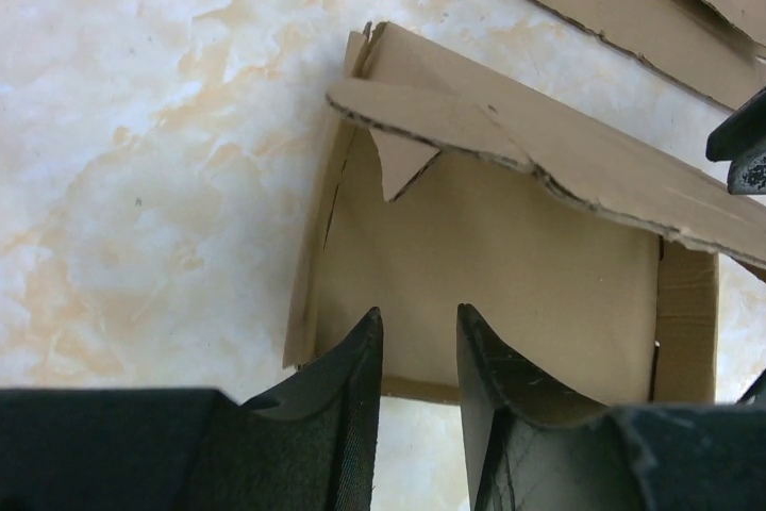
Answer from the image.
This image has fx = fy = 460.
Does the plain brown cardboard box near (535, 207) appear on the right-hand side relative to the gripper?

yes

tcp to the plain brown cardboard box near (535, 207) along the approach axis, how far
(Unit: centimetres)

9.2

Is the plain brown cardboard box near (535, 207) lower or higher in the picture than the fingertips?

higher

